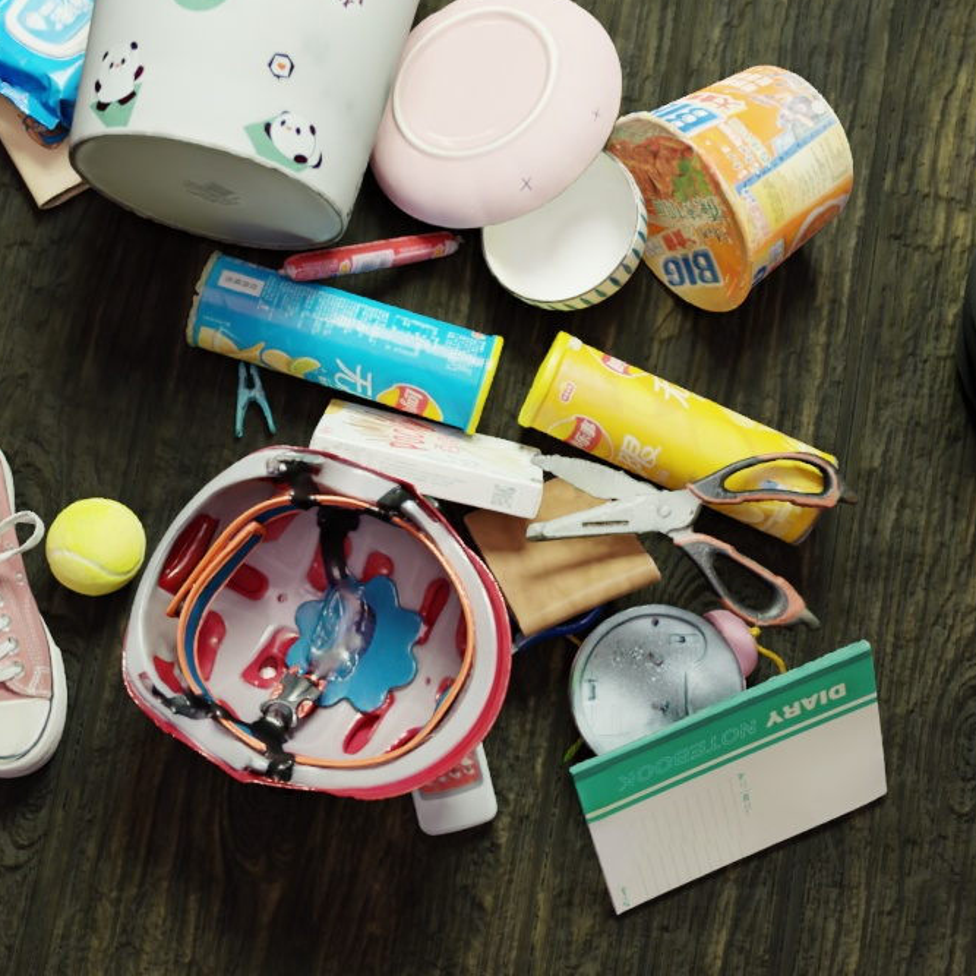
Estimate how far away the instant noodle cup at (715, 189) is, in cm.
93.4
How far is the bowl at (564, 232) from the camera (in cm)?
94.9
